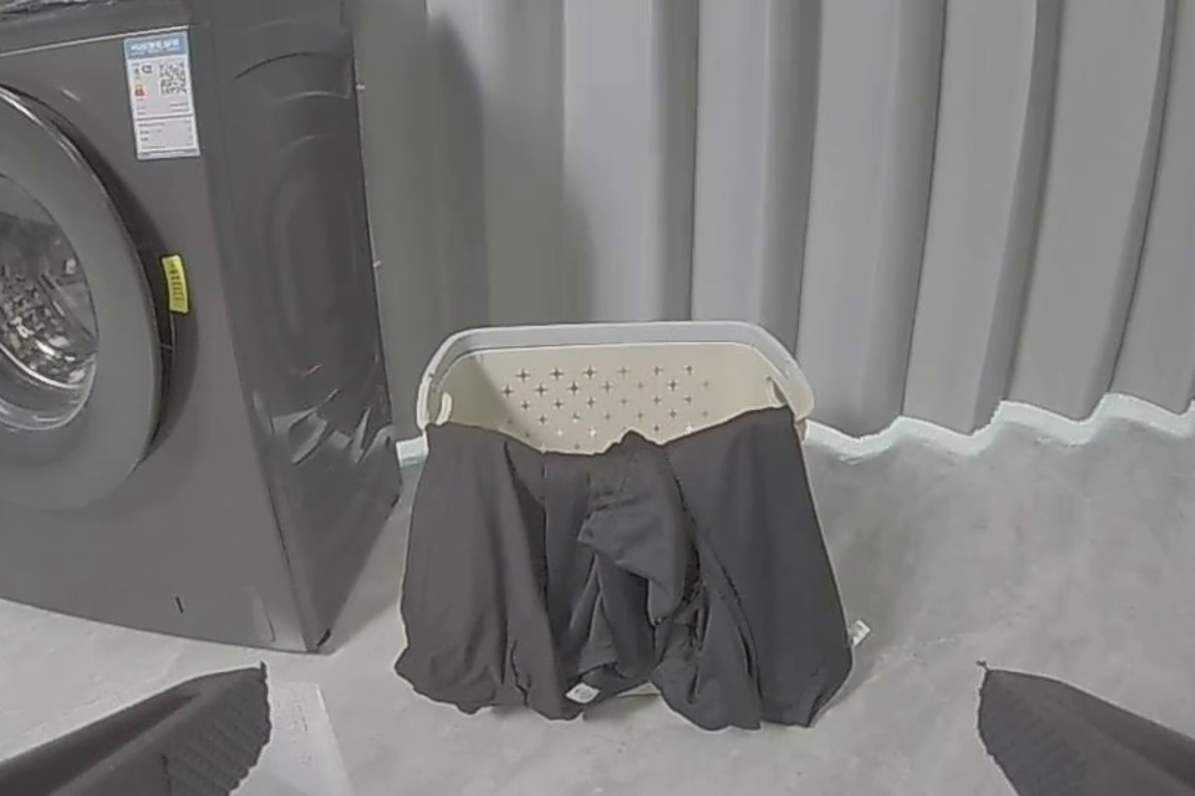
length (the dark garment): 40.2 centimetres.
the machine @ 90,126 observed depth: 62.5 centimetres.
front-most of the dark garment, the laundry basket: The dark garment.
